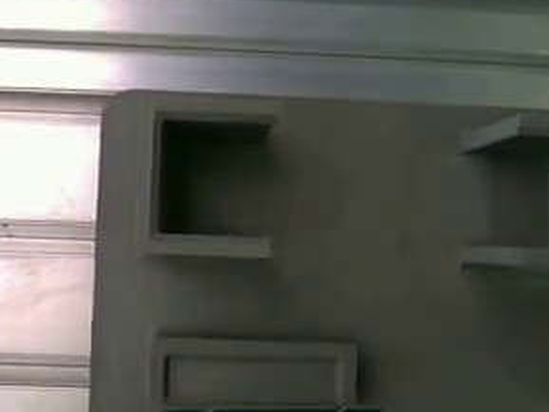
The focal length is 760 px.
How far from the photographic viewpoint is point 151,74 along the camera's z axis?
0.228 meters

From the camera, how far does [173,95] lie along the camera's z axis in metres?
0.221

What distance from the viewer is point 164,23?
22.9 centimetres

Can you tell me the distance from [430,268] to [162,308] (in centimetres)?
8.0

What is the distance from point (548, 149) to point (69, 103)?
140mm

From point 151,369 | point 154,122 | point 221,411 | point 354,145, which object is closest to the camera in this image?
point 221,411

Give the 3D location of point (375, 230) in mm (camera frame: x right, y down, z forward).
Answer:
(30, 7, 227)

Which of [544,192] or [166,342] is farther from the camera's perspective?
[544,192]

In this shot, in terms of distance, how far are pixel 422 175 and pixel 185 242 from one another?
0.082 meters

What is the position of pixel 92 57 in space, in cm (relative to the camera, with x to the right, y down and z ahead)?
(-5.6, -4.5, 22.7)

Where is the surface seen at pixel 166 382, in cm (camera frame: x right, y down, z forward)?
(-3.0, 4.9, 20.7)

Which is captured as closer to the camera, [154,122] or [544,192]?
[154,122]

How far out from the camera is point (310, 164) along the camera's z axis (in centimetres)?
22.6

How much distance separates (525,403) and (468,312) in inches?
1.28

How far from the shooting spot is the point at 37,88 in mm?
224

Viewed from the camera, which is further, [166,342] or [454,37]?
[454,37]

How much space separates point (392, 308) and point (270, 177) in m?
0.053

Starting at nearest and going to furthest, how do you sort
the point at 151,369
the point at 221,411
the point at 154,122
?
1. the point at 221,411
2. the point at 154,122
3. the point at 151,369

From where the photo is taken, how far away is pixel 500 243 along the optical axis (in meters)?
0.231

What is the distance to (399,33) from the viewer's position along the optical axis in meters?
0.238

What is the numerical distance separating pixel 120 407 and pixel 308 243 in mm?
73

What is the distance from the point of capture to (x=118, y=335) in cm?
21.7

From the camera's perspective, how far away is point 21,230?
8.79 inches
